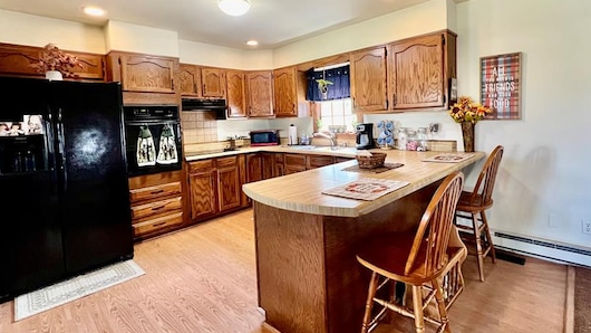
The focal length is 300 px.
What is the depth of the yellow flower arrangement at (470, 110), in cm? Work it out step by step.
Opposite edges: (449, 110), (491, 110)
Real size ≈ 41.3 cm
Apparent size = 491 - 449 = 42 px
Depth = focal length · real size / apparent size = 300 · 41.3 / 42 = 295.0 cm
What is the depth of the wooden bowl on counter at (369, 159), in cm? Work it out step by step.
Opposite edges: (356, 158), (385, 161)
Real size ≈ 22.5 cm
Apparent size = √((385 - 356)² + (161 - 158)²) = 29 px
Depth = focal length · real size / apparent size = 300 · 22.5 / 29 = 232.8 cm
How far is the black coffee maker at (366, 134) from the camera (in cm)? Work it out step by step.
Opposite edges: (365, 123), (365, 149)
Real size ≈ 32.4 cm
Apparent size = 149 - 123 = 26 px
Depth = focal length · real size / apparent size = 300 · 32.4 / 26 = 373.8 cm
